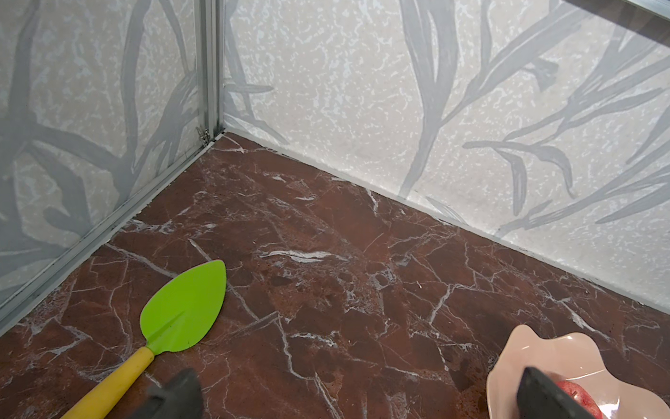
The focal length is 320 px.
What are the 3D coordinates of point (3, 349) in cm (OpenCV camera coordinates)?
(-29.8, 11.8, 31.4)

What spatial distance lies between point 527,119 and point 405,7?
0.246 metres

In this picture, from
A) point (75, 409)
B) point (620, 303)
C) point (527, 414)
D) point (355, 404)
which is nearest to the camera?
point (527, 414)

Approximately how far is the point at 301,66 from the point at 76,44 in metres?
0.287

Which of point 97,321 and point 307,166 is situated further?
point 307,166

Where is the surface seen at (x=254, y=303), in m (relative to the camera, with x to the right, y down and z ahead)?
(-0.095, 0.106, 0.396)

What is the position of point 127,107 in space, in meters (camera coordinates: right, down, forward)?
(-0.277, -0.128, 0.451)

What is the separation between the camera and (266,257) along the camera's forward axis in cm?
44.3

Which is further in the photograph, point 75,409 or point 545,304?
point 545,304

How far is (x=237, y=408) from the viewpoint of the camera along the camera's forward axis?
0.321 meters

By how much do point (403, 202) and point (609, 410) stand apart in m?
0.389

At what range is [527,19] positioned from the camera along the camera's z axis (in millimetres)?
408

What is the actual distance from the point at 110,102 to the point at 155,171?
0.475 ft

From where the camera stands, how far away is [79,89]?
37.9cm

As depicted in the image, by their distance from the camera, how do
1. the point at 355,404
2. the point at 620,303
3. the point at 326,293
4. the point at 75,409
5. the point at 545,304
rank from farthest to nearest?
the point at 620,303
the point at 545,304
the point at 326,293
the point at 355,404
the point at 75,409

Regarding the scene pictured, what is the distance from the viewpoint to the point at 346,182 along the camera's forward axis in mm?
587

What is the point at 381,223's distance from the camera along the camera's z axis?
0.540 m

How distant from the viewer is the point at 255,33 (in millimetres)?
523

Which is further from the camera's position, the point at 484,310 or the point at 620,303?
the point at 620,303

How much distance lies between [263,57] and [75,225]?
0.350 metres

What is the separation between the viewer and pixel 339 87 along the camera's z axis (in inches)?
21.15

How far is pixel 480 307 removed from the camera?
1.540 ft
